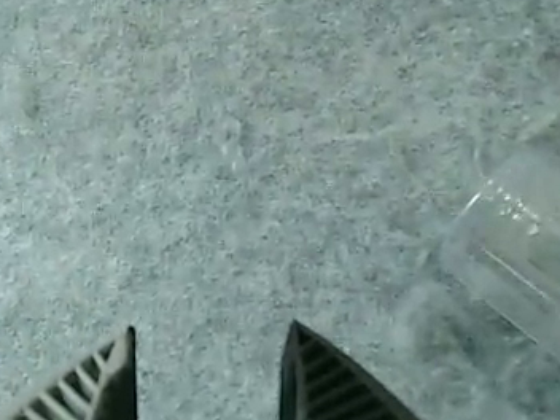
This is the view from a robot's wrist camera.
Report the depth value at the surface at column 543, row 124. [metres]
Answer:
0.235 m.
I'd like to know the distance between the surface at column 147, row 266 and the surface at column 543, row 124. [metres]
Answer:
I'd say 0.141 m.
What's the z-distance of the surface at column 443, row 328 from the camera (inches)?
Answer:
The surface at column 443, row 328 sits about 8.7 in away.
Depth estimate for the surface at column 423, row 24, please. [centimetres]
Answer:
Its depth is about 26.2 cm.
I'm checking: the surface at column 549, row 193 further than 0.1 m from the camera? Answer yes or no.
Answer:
Yes.
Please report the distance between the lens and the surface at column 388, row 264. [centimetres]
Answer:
The surface at column 388, row 264 sits about 23.3 cm away.
